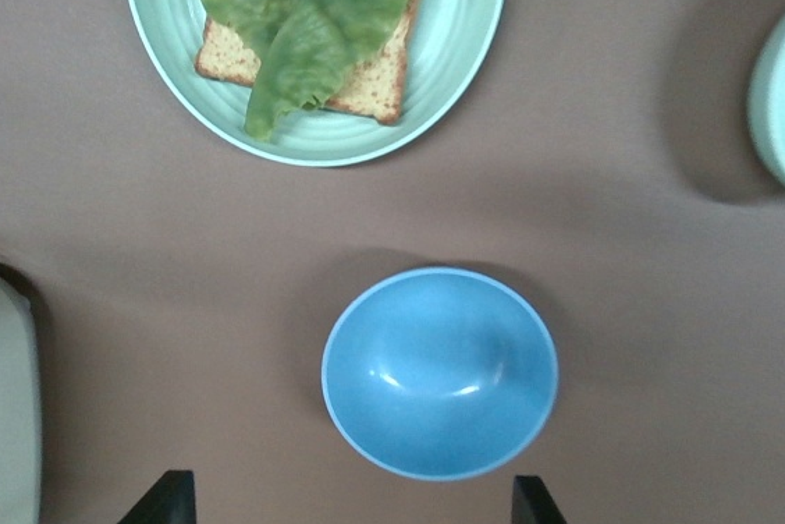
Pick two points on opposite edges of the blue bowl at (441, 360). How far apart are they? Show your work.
True span: about 13.7 cm
Opposite edges: (322, 374), (557, 374)
Apparent span = 557 - 322 = 235 px
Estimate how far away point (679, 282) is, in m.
0.342
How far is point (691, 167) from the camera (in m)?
0.320
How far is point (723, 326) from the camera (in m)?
0.349
